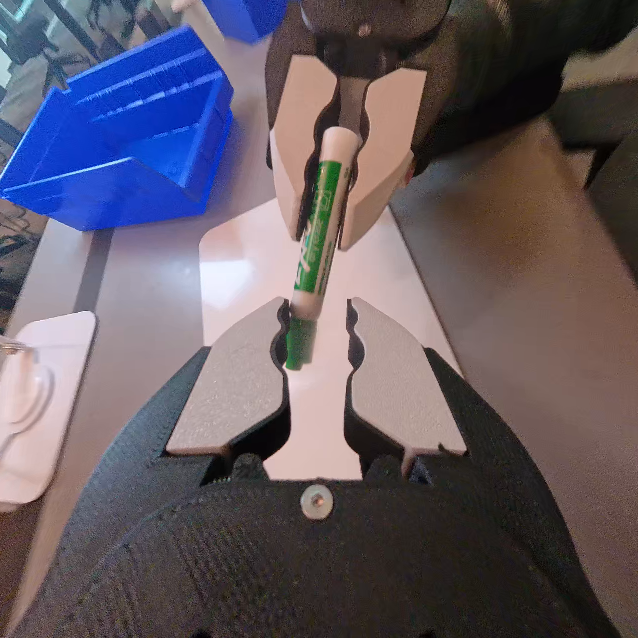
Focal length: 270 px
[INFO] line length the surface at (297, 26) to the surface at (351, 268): 168 millimetres
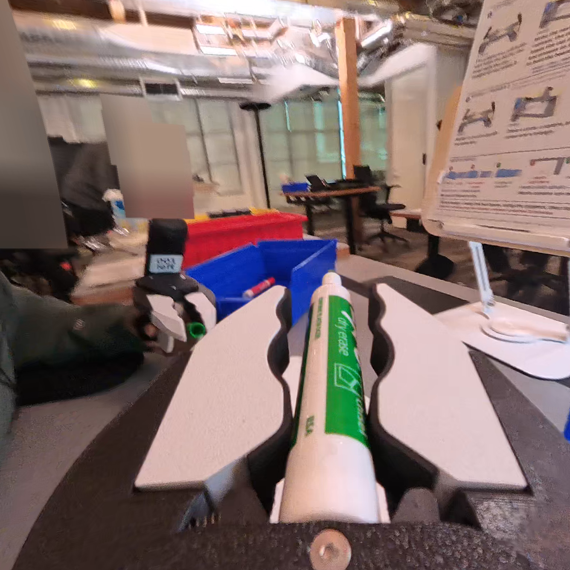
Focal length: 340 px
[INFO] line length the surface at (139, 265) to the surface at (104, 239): 517 millimetres
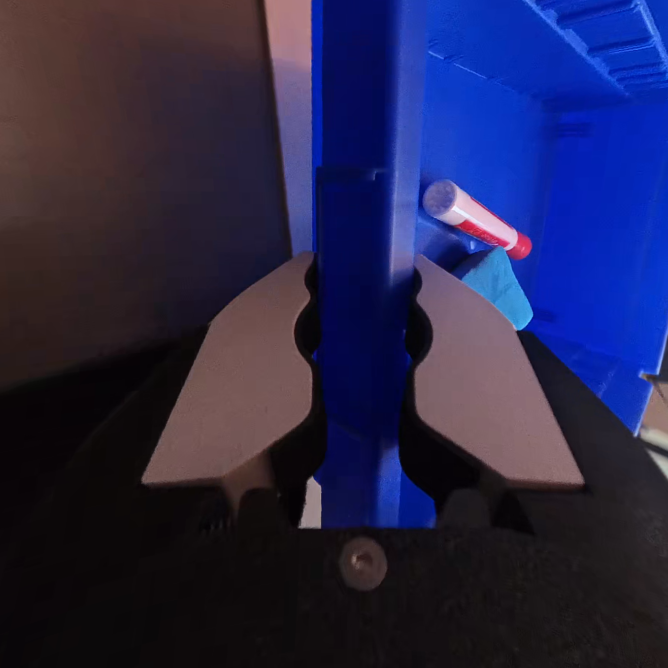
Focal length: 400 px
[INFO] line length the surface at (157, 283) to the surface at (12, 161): 58 millimetres
